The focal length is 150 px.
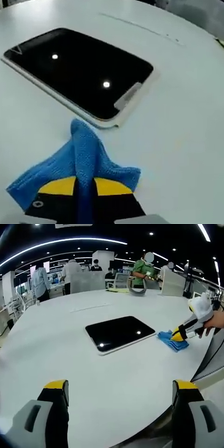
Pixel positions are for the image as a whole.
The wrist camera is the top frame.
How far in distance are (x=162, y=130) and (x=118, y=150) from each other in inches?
2.58

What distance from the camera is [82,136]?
0.443 feet

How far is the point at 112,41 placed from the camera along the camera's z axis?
31.2 centimetres

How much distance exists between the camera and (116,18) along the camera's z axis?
1.451ft

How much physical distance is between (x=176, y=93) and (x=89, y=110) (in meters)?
0.15

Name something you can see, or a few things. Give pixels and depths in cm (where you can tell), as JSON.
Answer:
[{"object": "cloth", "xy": [80, 163], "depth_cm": 11.9}, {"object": "desk", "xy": [200, 136], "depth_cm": 19.4}, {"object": "mirror", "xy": [80, 73]}]

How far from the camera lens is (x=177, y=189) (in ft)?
0.46

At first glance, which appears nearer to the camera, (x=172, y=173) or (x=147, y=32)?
(x=172, y=173)

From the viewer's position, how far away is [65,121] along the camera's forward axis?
0.536ft

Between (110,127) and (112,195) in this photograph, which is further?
(110,127)

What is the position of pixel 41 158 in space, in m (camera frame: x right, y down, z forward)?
(-0.066, 0.045, 0.131)

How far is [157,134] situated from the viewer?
0.18 m

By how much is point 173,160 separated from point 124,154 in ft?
0.20

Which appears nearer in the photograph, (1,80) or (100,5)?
(1,80)

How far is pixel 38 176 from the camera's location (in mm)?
109

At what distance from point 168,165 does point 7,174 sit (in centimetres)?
16.5

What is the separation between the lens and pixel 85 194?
103 mm

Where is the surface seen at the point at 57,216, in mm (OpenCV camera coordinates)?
(-24, 54, 62)
